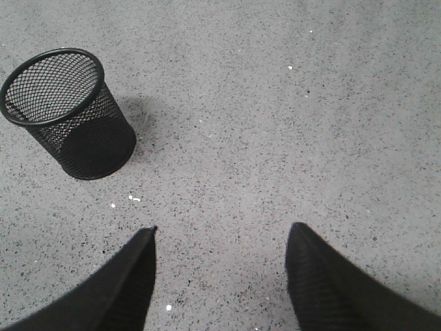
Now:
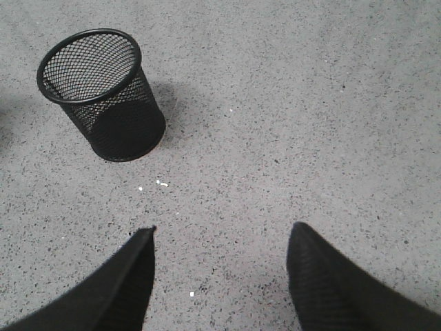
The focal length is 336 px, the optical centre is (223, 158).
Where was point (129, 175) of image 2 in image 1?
[101, 192]
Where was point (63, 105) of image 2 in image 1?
[27, 127]
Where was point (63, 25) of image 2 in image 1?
[29, 46]
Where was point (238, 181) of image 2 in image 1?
[210, 190]
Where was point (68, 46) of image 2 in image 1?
[30, 68]
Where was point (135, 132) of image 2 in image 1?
[104, 149]
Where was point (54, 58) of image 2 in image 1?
[16, 81]
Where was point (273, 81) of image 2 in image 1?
[240, 89]
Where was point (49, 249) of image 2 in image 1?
[21, 274]
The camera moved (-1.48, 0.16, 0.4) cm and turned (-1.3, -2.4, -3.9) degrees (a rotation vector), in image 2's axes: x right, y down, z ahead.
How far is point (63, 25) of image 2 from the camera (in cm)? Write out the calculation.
Match in image 1: (29, 46)
Lens distortion: small
With the camera's turn undone = (29, 46) rotated by (1.3, 2.4, 3.9) degrees = (54, 28)
Shift in x = 54 − 63 = -9 px, too small to triangulate
Depth by eye ≈ 48.1 cm
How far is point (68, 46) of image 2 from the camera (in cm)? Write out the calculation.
Match in image 1: (30, 68)
Lens distortion: small
With the camera's turn undone = (30, 68) rotated by (1.3, 2.4, 3.9) degrees = (54, 50)
Shift in x = 54 − 68 = -14 px
Pixels from centre = 54 − 223 = -169 px
Depth = (focal length × move right − pixels from centre × move ahead) / shift = (336 × (-1.48) − (-169) × 0.4) / (-14) = (-497.28 − (-67.6)) / (-14) = -429.68 / (-14) = 30.7 cm
